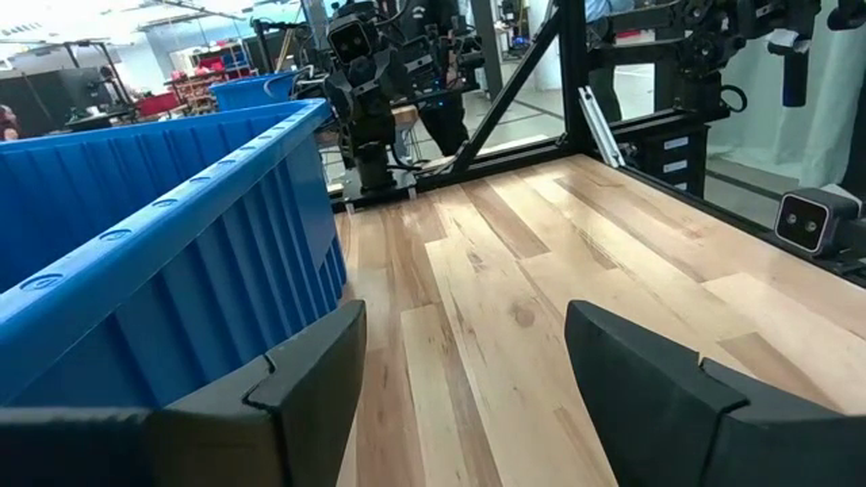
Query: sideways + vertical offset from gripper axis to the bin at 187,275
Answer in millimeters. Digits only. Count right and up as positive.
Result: [-118, -20]
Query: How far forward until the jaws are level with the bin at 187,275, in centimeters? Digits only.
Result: 7.5
